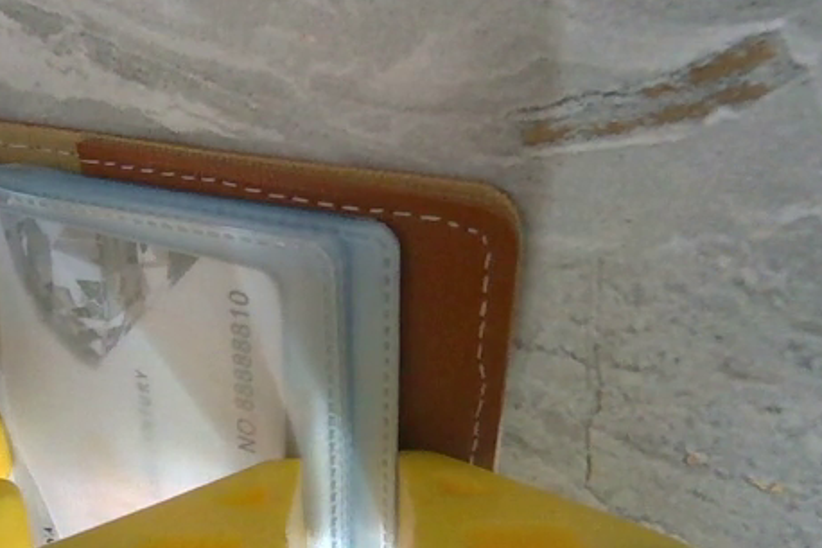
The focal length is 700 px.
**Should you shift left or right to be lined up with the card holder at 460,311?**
right

